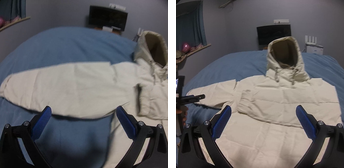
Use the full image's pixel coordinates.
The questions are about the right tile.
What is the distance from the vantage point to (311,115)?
7.4cm

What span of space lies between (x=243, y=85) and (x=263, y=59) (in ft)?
1.27

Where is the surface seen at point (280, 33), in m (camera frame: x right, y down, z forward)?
(0.380, -0.985, 1.301)

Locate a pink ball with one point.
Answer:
(186, 47)

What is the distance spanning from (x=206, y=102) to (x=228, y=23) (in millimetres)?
2250

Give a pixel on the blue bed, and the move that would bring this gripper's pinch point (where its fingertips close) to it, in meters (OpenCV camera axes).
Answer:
(241,64), offset (-0.182, -0.218, 0.581)

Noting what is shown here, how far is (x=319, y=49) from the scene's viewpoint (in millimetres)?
1112

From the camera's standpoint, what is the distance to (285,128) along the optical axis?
8.94 inches

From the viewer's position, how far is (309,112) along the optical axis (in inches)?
9.33

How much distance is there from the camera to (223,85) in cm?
44.5

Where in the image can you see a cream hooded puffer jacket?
(285,98)

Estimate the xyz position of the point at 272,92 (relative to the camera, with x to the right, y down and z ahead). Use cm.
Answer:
(5.5, 3.9, 34.9)

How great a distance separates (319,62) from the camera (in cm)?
54.3

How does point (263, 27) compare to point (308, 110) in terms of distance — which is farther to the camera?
point (263, 27)

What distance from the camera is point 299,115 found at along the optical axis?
0.304 feet

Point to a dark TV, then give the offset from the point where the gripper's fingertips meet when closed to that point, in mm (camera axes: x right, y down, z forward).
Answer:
(273,34), offset (256, -1025, 1216)

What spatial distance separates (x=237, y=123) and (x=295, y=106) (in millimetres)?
226

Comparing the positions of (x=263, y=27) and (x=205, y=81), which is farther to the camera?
(x=263, y=27)

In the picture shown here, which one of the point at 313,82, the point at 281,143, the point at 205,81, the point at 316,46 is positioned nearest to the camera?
the point at 281,143

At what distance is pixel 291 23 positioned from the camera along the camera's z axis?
1176 millimetres

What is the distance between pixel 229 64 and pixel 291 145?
81.6 centimetres
